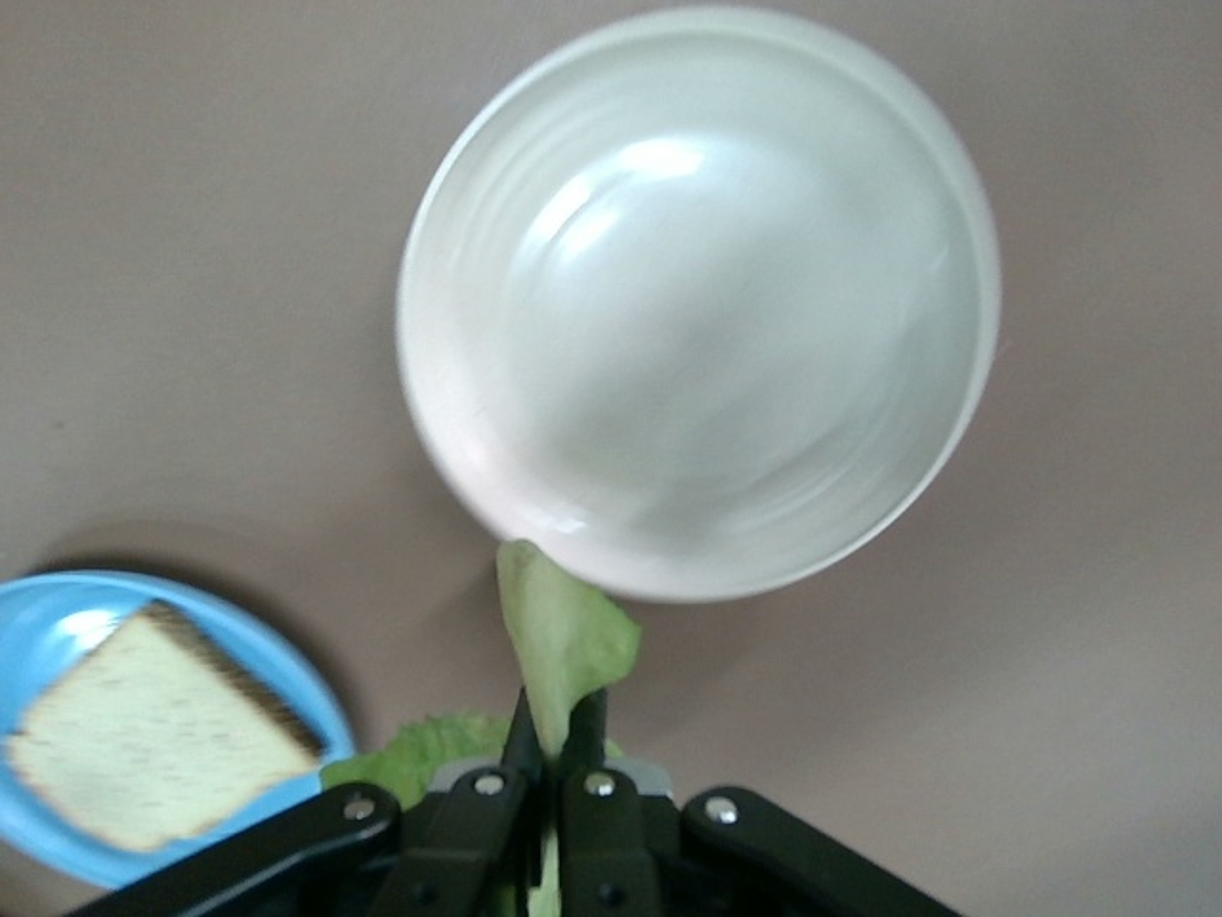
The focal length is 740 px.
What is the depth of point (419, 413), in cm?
26.7
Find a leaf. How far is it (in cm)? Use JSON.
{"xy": [566, 642], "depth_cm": 15.2}
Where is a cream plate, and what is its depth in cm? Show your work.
Location: (699, 306)
Endpoints: (439, 168), (962, 434)
Size in the image = √((962 - 439)² + (434 - 168)²) = 587 px
True size ≈ 19.8 cm
Distance = focal length × true size / size in the image = 740 × 19.8 / 587 = 25.0 cm
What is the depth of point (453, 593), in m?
0.327
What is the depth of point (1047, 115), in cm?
24.1
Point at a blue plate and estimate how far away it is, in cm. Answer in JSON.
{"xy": [58, 621], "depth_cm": 32.5}
